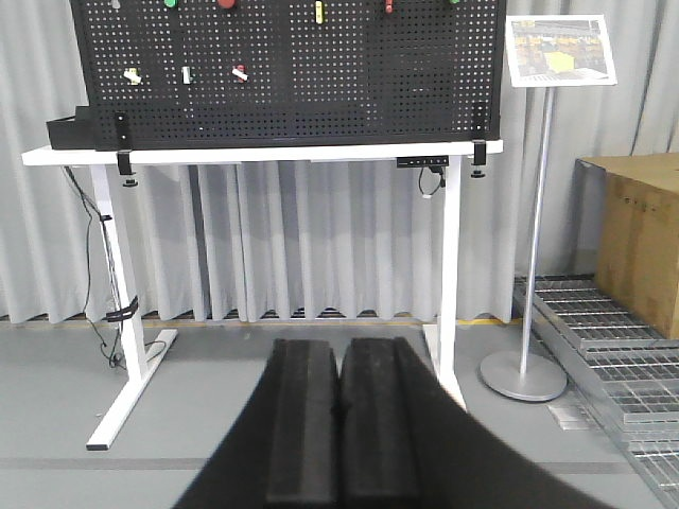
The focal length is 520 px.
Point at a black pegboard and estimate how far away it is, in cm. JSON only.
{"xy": [371, 74], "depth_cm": 124.4}
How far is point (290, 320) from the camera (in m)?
2.191
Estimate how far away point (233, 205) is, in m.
2.040
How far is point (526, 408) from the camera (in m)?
1.649
